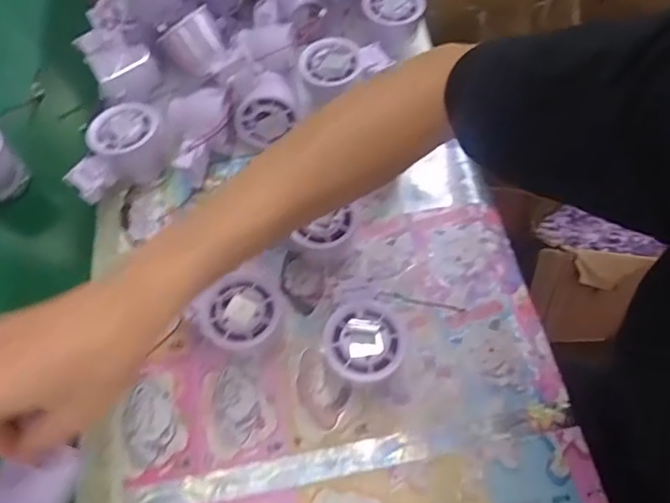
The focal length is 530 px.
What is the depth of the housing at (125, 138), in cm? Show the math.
Edges: (101, 112), (165, 169)
True span ≈ 7.7 cm
Span in the image = sqrt((165 - 101)^2 + (169 - 112)^2) = 86 px
Distance from the camera = focal length * true span / span in the image = 530 * 7.7 / 86 = 47.5 cm
